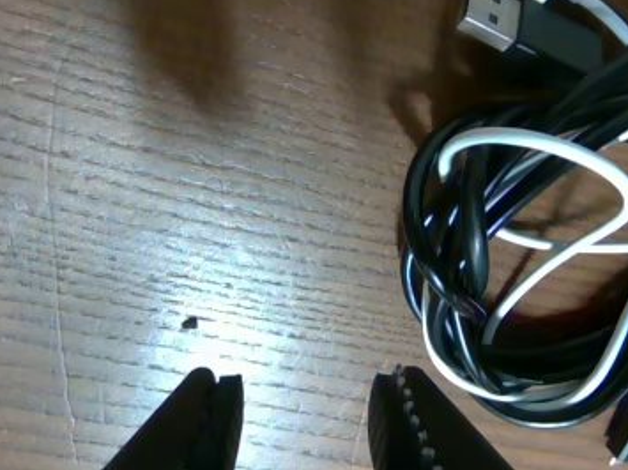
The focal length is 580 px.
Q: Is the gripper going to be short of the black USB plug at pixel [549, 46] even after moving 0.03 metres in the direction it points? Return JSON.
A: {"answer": true}
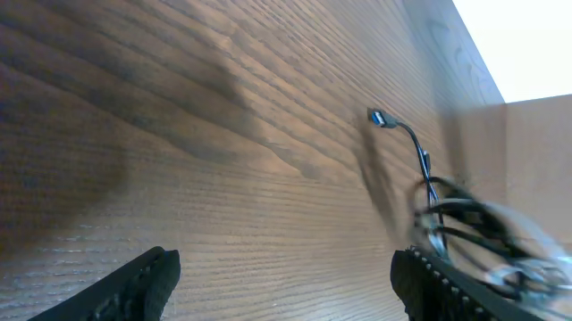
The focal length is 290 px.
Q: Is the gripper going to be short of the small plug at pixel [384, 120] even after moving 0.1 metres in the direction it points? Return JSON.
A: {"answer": true}
